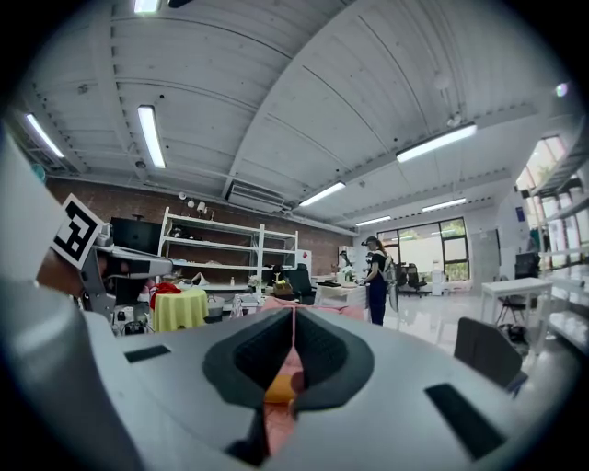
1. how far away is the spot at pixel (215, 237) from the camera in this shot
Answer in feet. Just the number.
9.6
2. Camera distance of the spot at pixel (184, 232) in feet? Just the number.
7.2
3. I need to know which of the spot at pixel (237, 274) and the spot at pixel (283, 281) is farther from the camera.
spot at pixel (237, 274)
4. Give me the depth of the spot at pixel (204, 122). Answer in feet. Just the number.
4.4
